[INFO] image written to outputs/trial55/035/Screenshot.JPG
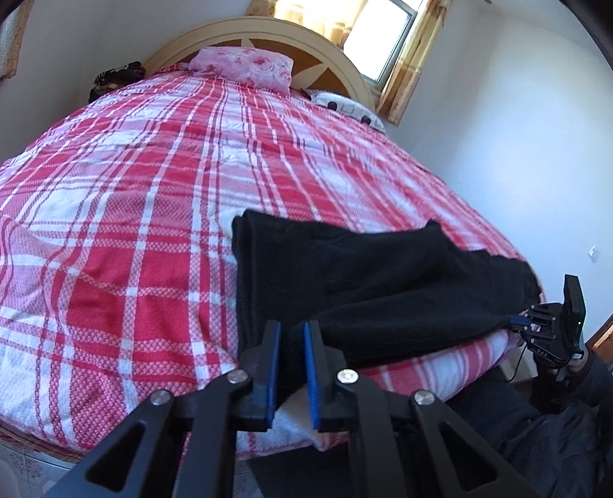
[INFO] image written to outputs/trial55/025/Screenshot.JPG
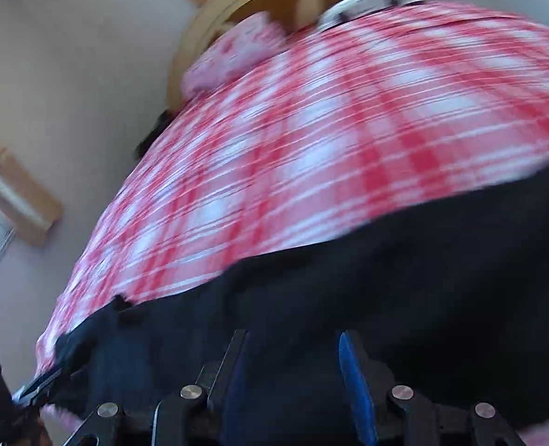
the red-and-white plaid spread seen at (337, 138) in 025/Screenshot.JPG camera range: 27.3 cm
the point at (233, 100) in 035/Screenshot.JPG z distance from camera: 66.9 cm
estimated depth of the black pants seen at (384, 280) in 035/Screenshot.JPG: 19.3 cm
